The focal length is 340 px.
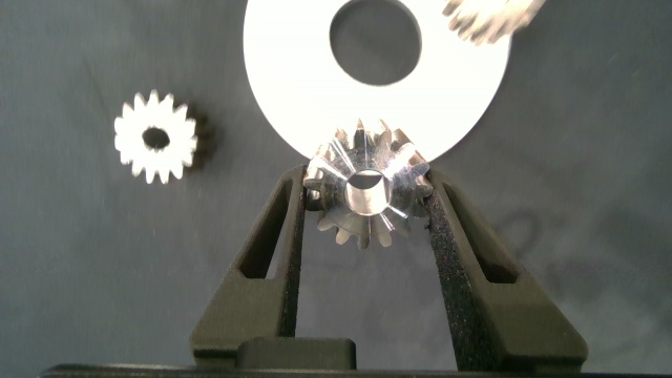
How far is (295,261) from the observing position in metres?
0.09

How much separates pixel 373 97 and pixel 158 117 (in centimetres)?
11.0

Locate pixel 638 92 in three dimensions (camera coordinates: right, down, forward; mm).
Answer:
(168, -53, 188)

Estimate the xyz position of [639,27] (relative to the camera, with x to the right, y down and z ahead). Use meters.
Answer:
(0.164, -0.087, 0.182)

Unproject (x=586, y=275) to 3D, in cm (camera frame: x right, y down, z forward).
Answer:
(15.3, 5.3, 20.6)

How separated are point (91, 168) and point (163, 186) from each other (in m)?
0.04

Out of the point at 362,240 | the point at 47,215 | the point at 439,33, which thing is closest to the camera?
the point at 362,240

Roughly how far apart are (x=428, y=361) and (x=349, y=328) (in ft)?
0.18

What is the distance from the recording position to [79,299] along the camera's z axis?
20.9 cm

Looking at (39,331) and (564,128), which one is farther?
(39,331)

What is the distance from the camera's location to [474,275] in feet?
0.26

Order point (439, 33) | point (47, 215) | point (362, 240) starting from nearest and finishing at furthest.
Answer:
point (362, 240)
point (439, 33)
point (47, 215)

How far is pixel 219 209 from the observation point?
7.84 inches

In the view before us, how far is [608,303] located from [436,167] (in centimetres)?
14.1

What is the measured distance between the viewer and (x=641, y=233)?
202 millimetres

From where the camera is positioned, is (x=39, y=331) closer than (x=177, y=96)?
No

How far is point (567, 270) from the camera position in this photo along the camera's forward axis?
8.11 inches

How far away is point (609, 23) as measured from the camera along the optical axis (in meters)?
0.18

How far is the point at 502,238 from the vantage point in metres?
0.20

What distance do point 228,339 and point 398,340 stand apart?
0.570 ft

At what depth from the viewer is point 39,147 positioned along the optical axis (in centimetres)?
19.4

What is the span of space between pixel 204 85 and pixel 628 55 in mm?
233

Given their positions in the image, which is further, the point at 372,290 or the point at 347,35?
the point at 372,290
